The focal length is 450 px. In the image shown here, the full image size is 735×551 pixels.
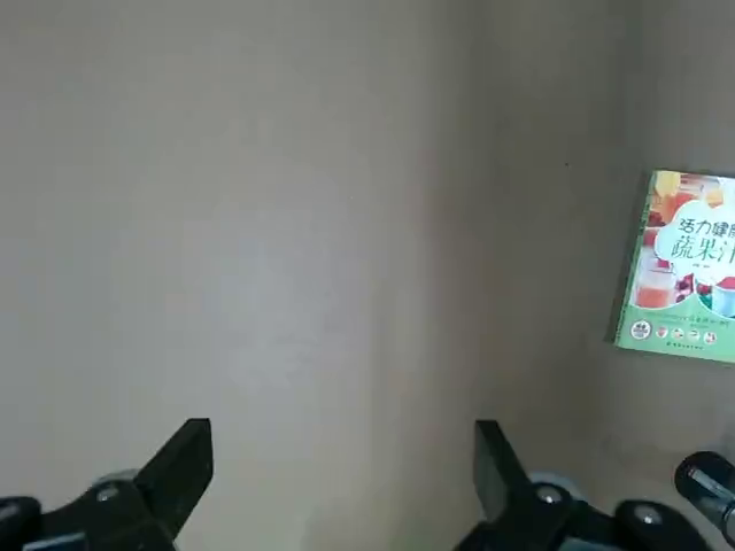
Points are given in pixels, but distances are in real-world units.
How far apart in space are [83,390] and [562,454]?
2.313ft

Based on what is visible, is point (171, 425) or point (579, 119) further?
point (171, 425)

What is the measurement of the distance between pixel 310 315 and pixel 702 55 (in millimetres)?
598

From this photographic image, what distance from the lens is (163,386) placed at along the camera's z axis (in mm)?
638

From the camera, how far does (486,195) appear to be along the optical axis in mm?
586

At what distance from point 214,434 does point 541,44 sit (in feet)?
2.266

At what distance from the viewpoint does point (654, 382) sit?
63.0cm

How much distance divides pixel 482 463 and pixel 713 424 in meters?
0.708

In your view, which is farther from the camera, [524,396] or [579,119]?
[524,396]

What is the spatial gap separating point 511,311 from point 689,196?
26.9cm

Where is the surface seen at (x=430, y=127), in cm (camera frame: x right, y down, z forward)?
(7.8, -19.8, 57.1)

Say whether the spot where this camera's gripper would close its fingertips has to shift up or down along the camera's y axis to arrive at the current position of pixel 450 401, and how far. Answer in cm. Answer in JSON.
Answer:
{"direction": "down", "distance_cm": 12.0}

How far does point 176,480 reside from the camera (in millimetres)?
116

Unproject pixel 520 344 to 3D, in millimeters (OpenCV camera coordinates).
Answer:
(211, 88, 622)

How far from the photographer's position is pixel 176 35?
55.5 centimetres

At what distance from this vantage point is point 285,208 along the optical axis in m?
0.591

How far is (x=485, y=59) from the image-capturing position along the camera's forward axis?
0.556 m

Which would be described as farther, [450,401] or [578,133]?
[450,401]

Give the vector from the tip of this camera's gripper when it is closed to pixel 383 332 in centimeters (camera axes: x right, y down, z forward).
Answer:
(2.7, 1.9, 46.4)

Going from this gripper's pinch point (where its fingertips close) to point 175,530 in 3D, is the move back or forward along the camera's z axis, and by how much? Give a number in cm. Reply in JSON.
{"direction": "back", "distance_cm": 4.0}

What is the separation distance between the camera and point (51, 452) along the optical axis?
66.0cm

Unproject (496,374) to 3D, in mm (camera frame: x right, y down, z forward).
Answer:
(180, 132, 630)

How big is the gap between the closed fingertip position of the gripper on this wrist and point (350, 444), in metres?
0.530

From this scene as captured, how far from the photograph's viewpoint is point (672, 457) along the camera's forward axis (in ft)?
2.133

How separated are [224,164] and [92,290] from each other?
258mm
